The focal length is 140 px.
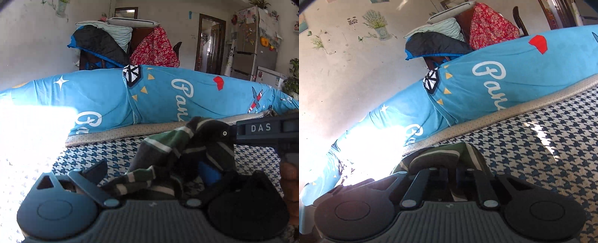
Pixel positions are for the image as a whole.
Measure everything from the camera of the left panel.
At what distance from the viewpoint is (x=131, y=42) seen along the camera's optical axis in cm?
107.1

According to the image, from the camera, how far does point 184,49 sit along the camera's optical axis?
10.907 feet

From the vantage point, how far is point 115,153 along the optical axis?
314 mm

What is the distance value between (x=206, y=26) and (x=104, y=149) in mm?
4563

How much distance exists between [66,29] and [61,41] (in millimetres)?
159

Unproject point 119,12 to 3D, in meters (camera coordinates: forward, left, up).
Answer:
(2.778, 0.932, 3.222)

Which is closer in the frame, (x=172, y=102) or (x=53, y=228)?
(x=53, y=228)

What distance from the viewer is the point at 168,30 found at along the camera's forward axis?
304.4cm

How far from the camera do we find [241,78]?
192.5cm

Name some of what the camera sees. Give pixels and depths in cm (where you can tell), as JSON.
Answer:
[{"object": "rolled blue quilt", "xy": [159, 93], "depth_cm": 39.8}, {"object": "houndstooth mat", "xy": [104, 155], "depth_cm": 30.4}, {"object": "fridge", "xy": [254, 47], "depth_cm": 142.6}, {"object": "dark striped garment", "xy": [168, 145]}]

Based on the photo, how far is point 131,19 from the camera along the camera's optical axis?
2.927ft

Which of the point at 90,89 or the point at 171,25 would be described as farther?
the point at 171,25

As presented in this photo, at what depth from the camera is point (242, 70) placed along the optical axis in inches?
73.54

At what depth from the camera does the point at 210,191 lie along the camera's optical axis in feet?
0.227

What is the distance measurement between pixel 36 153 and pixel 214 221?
0.401 meters

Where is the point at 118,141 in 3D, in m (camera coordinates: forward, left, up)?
(0.358, 0.091, -0.031)

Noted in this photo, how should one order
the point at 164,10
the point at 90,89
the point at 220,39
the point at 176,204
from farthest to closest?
the point at 220,39 > the point at 164,10 > the point at 90,89 > the point at 176,204

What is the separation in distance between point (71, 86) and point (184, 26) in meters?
3.946
